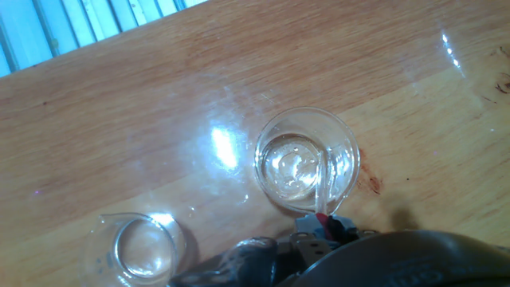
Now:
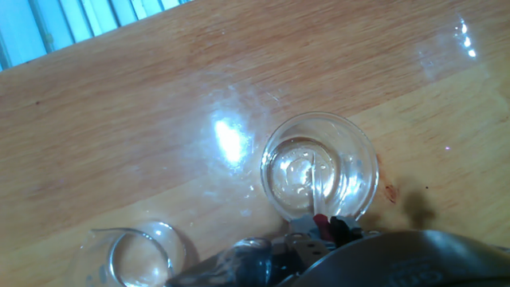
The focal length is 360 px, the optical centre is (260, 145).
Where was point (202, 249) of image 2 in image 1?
[201, 238]
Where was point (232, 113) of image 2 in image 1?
[227, 112]
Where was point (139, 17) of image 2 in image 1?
[140, 24]
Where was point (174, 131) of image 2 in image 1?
[174, 129]
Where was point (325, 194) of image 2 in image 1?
[313, 186]
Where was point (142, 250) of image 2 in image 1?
[146, 236]
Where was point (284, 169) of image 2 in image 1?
[276, 163]
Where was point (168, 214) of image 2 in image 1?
[169, 205]
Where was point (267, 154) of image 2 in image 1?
[260, 150]
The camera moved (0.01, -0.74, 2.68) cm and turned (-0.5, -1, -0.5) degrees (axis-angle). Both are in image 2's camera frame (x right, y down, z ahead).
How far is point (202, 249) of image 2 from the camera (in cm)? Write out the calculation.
Match in image 1: (201, 238)
Lens distortion: small
With the camera's turn undone = (201, 238) rotated by (0.5, 1, 0.5) degrees = (207, 234)
Parallax in y = 234 − 249 = -15 px
Pixels from centre = 234 − 145 = 89 px
Depth = (focal length × move down − pixels from centre × move ahead) / parallax = (360 × (-0.74) − 89 × 2.68) / (-15) = (-266.4 − 238.52) / (-15) = -504.92 / (-15) = 33.7 cm
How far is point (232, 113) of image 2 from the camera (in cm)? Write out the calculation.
Match in image 1: (227, 112)
Lens distortion: small
With the camera's turn undone = (227, 112) rotated by (0.5, 1, 0.5) degrees = (234, 109)
Parallax in y = 109 − 113 = -4 px, too small to triangulate
Estimated depth ≈ 34.8 cm
